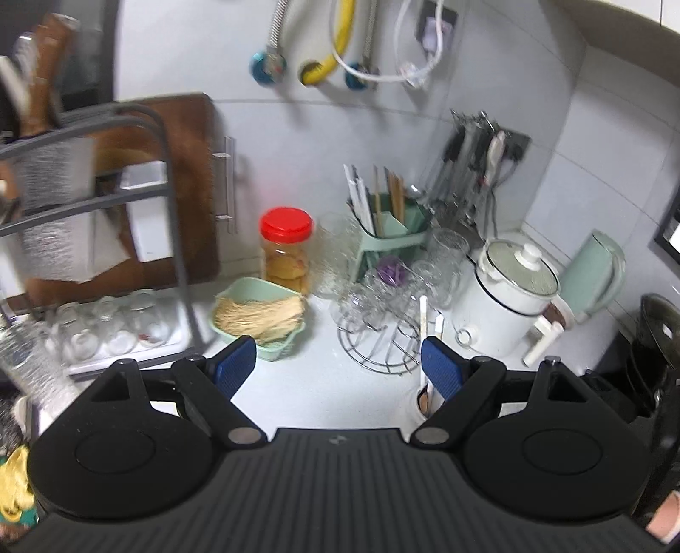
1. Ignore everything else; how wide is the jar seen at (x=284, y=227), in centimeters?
8.0cm
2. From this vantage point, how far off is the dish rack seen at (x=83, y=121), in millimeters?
226mm
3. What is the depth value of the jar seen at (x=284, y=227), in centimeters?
52.6cm
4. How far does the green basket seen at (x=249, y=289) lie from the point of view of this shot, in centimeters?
56.7cm
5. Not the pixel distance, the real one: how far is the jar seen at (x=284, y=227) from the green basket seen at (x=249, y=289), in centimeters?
13.4cm
